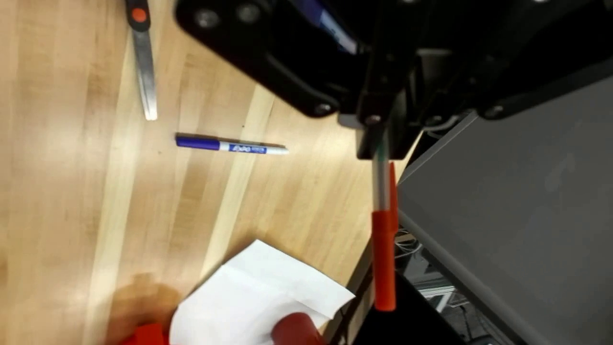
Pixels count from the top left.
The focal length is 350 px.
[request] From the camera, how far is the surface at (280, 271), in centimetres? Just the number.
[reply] 39.1
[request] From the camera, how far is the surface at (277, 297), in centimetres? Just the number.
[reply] 40.7
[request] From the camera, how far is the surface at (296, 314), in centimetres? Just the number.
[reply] 42.9
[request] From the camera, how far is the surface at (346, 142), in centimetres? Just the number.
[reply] 34.1
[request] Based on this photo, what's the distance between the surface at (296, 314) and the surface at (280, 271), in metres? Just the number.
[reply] 0.075
